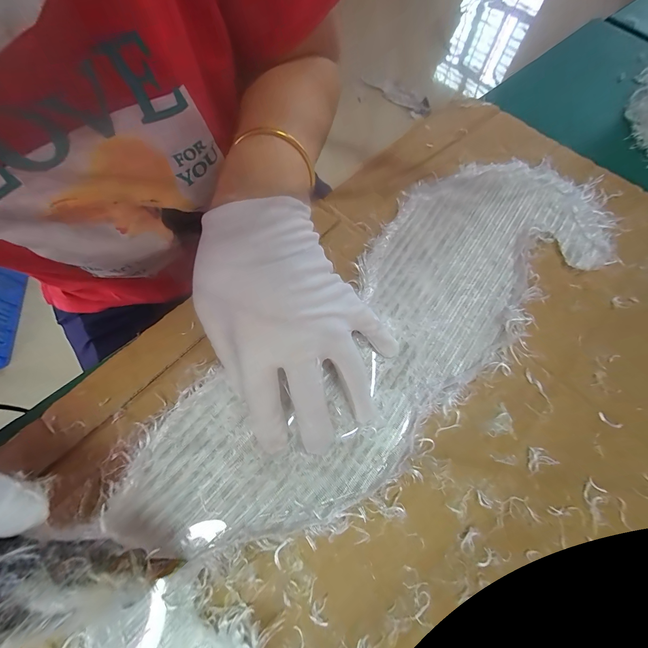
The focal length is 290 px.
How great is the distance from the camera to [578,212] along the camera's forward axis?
0.233 m

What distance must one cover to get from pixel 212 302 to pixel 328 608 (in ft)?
0.610

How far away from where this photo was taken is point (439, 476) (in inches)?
7.22

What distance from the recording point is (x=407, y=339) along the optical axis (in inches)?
8.51

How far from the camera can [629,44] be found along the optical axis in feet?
1.157

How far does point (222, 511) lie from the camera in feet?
0.579

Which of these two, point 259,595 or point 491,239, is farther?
point 491,239

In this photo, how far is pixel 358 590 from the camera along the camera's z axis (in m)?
0.164

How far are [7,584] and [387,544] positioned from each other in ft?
0.563

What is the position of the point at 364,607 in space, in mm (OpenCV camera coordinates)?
(23, 159, 162)

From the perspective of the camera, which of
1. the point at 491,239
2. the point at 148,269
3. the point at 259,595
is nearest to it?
the point at 259,595

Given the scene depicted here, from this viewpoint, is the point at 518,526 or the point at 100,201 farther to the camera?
the point at 100,201

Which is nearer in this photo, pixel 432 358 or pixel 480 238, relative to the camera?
pixel 432 358

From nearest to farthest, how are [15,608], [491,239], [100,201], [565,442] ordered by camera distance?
[15,608] < [565,442] < [100,201] < [491,239]

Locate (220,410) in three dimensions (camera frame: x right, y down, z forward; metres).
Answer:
(-0.070, 0.059, 0.197)

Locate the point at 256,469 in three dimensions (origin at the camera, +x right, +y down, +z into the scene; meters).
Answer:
(-0.044, 0.094, 0.187)

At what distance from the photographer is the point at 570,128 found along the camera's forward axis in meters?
0.425

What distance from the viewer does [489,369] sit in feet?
0.658

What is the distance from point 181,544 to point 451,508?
162 mm

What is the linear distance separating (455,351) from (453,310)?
0.033 meters

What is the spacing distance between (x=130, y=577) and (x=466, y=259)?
11.17 inches

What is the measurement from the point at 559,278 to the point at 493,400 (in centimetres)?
12.1

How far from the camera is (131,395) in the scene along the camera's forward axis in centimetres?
20.1
